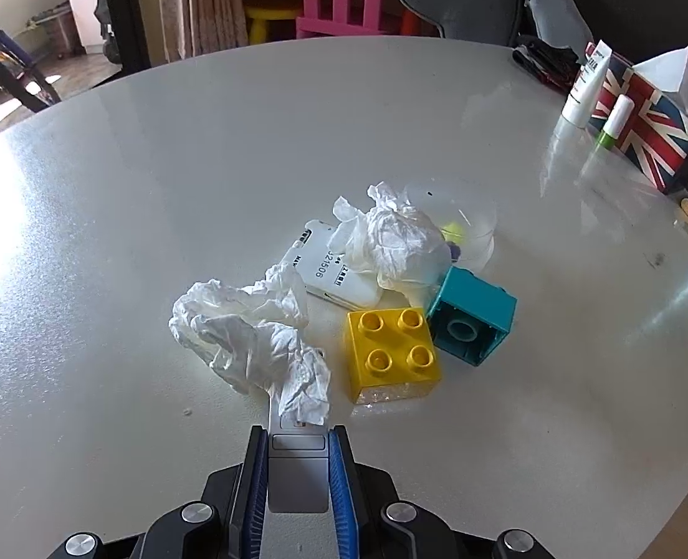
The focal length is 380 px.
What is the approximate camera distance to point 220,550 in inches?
2.41

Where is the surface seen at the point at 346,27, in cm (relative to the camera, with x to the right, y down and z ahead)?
(3.2, -73.9, 94.0)

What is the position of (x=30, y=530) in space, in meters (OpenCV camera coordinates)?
(-0.129, 0.098, 0.092)

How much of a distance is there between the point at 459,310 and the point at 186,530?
124 mm

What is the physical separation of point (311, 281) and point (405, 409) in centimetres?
6.8

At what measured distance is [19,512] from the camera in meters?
0.095

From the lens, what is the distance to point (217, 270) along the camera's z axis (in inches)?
7.02

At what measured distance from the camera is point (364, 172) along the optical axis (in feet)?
0.767

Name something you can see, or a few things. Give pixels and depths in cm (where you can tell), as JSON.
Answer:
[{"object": "table", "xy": [44, 298], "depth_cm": 16.0}, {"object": "yellow block", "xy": [391, 348], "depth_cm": 14.0}, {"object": "crumpled tissue", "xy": [253, 339], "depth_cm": 12.6}, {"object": "clear dish", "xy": [471, 224]}]

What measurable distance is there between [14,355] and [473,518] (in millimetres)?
227

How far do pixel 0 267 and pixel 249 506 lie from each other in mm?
224

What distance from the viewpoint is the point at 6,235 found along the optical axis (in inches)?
7.29

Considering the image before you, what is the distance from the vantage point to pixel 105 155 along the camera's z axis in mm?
236

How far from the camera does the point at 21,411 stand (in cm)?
12.2

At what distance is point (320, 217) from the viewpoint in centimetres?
20.5

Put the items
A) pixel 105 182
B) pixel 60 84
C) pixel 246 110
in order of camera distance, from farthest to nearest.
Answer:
pixel 60 84 > pixel 246 110 > pixel 105 182

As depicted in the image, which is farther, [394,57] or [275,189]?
[394,57]

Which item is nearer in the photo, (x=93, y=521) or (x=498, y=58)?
(x=93, y=521)
